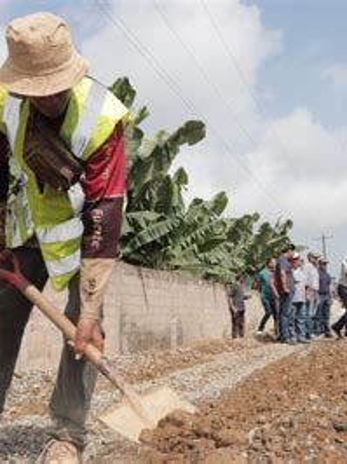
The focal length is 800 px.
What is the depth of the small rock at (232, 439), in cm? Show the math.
Endpoints: (213, 437), (247, 437)
Actual size ≈ 17.3 cm
Size in the image = 247 − 213 = 34 px
Depth = focal length × actual size ÷ size in the image = 800 × 17.3 ÷ 34 = 407.1 cm
